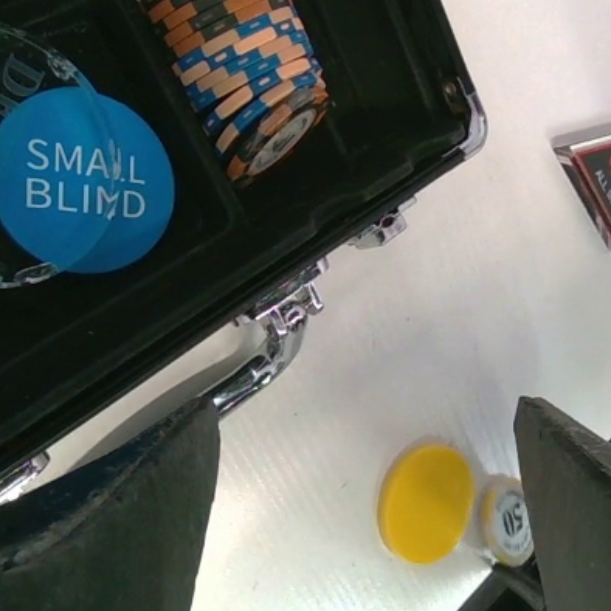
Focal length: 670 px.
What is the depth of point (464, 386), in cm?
29.5
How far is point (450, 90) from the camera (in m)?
0.235
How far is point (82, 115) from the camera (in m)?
0.173
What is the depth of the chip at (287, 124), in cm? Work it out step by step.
Actual size ≈ 3.8 cm
Edge pixels: (228, 175), (326, 92)
Size in the image = √((326 - 228)² + (175 - 92)²) = 128 px
Distance = focal length · actual size / size in the image = 670 · 3.8 / 128 = 19.9 cm
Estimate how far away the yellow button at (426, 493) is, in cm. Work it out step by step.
Actual size ≈ 5.0 cm
Edge pixels: (426, 445), (426, 562)
Size in the image = 562 - 445 = 117 px
Distance = focal length · actual size / size in the image = 670 · 5.0 / 117 = 28.6 cm
